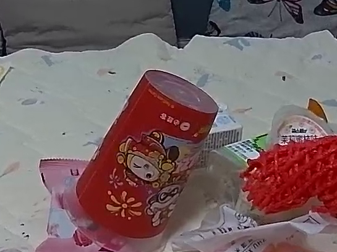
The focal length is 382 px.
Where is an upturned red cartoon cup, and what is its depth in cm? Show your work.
Pixel: (149, 158)
Endpoints: (101, 140), (186, 185)
Size in pixels = √((186 − 101)² + (185 − 140)²) = 96 px
Actual size ≈ 6.6 cm
Depth = focal length × actual size / size in pixels = 382 × 6.6 / 96 = 26.3 cm
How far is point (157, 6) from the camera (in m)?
1.21
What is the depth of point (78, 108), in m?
0.49
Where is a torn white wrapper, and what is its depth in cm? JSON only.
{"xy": [260, 242], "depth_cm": 22.6}
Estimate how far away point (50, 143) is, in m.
0.43
